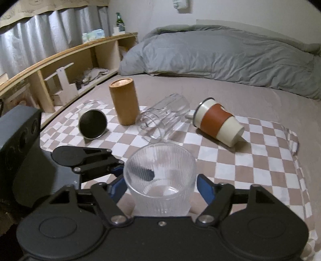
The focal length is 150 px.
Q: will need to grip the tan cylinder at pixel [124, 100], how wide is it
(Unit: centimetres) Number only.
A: 6.5
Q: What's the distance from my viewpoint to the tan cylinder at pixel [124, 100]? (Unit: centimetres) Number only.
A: 36.4
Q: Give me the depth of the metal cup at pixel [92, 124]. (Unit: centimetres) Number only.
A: 37.8
